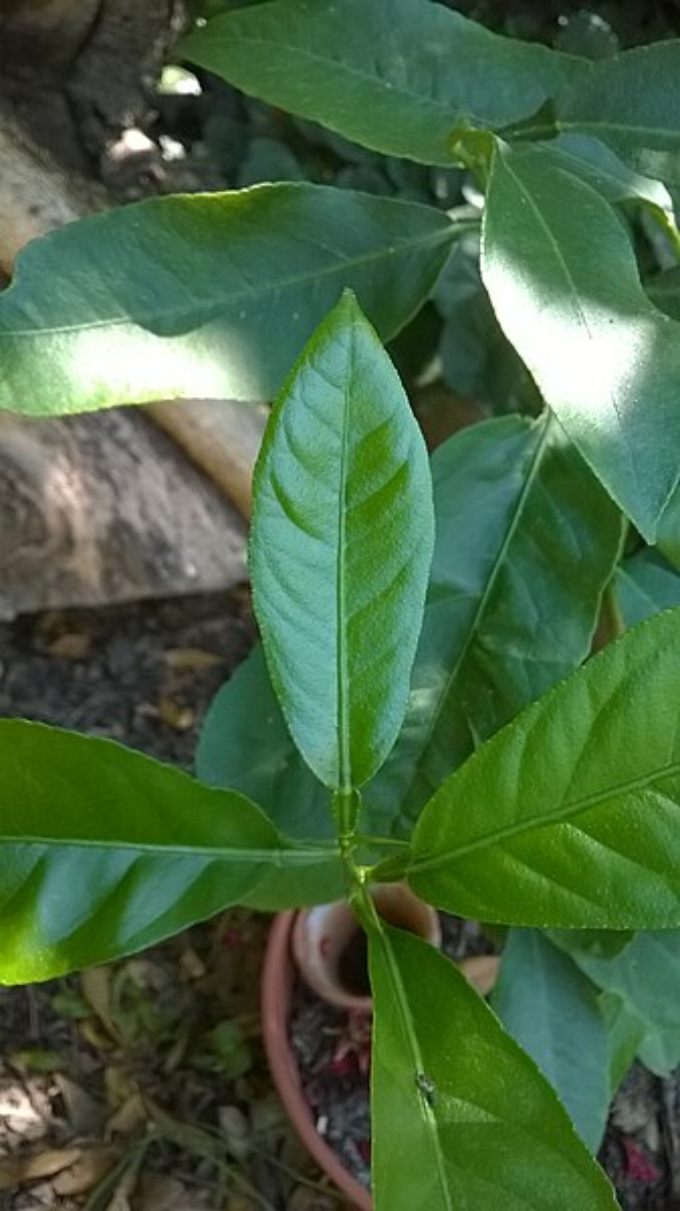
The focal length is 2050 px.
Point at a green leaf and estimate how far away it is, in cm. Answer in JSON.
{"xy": [344, 549], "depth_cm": 43.4}
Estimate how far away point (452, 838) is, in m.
0.432
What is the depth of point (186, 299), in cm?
50.8
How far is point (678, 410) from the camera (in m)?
0.447
